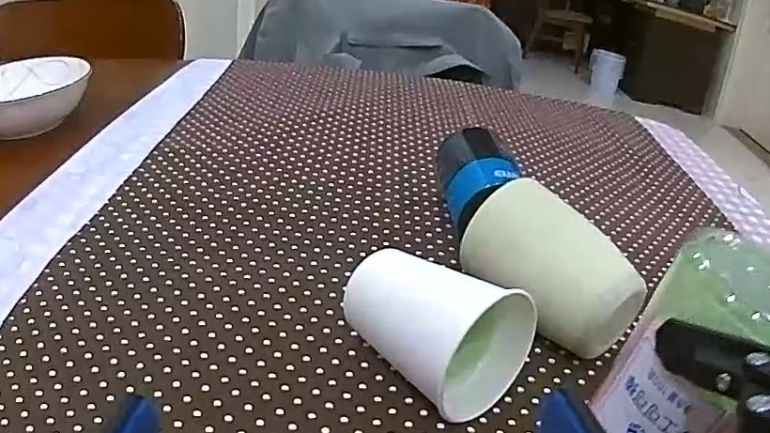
Question: In the real world, how long is the white paper cup?
Answer: 104 millimetres end to end.

